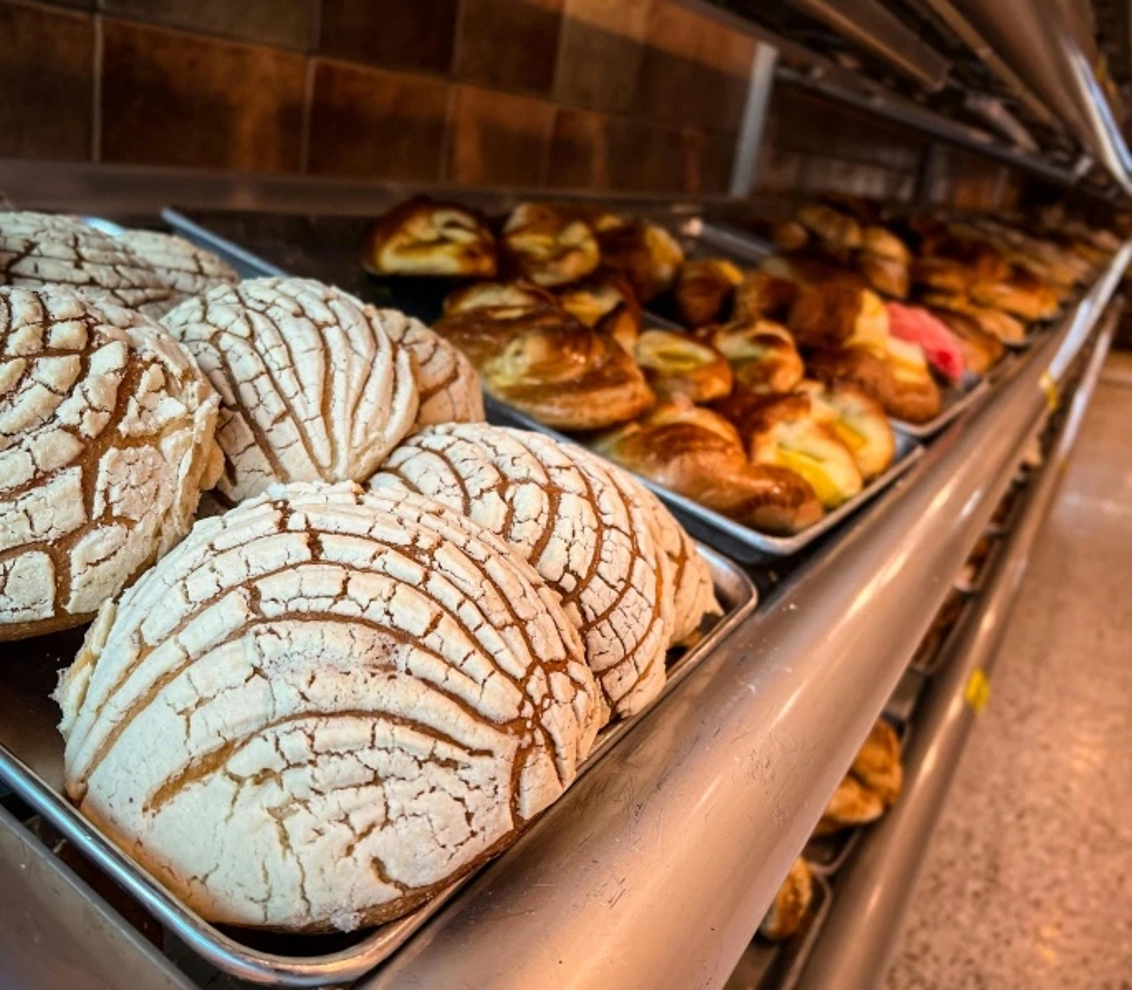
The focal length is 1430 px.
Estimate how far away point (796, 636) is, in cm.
50.7
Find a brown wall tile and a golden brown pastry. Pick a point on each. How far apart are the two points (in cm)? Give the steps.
Brown wall tile: at (199, 101), depth ≈ 81.3 cm
Golden brown pastry: at (712, 467), depth ≈ 63.7 cm
Difference in the image plane ≈ 34.5 cm
Depth difference = 81.3 − 63.7 = 17.6 cm
Total distance = √(difference in the image plane² + depth difference²) = √(34.5² + 17.6²) = 38.7 cm
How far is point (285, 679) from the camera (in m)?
0.386
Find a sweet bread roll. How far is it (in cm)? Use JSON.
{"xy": [325, 709], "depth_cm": 38.5}
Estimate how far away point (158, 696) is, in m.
0.390
